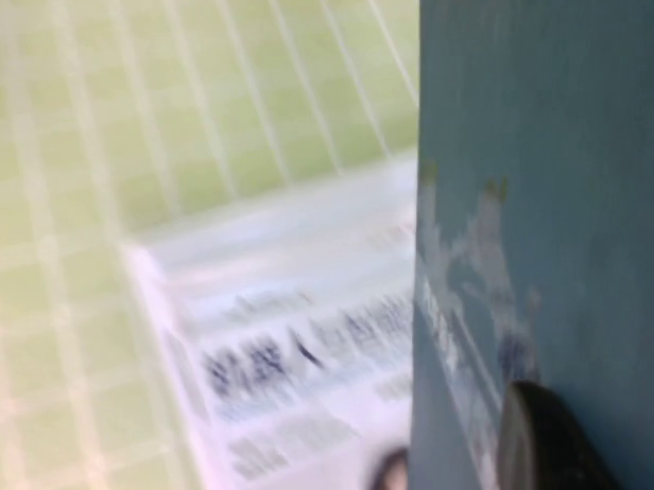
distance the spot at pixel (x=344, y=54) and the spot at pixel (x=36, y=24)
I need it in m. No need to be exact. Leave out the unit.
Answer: 0.23
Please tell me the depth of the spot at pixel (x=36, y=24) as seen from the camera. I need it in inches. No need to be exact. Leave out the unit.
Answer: 18
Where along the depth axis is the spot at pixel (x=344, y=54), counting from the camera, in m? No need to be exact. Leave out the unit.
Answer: 0.50
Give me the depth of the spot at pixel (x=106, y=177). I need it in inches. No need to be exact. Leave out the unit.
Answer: 17
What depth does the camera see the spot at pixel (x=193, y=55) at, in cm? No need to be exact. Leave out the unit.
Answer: 48
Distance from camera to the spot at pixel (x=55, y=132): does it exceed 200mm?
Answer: Yes
